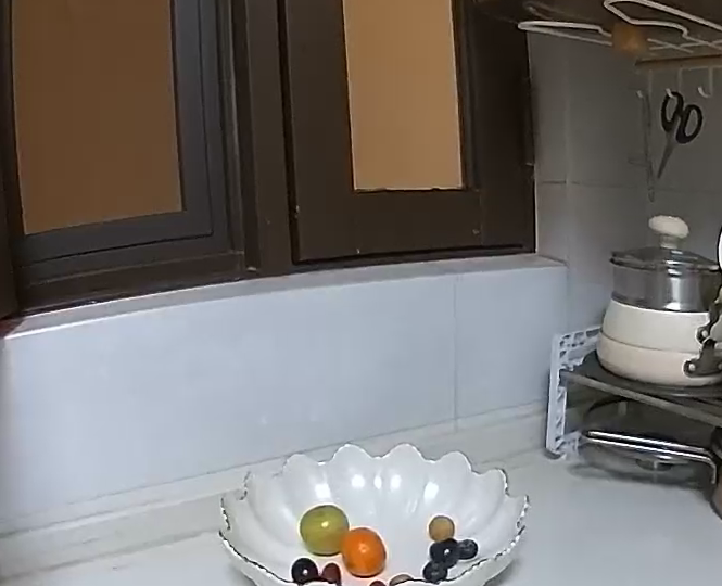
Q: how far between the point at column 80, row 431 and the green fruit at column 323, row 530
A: 26.7 cm
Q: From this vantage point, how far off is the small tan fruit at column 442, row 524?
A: 62.6 cm
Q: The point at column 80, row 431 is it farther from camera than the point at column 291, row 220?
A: nope
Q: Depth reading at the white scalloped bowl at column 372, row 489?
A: 69.8 cm
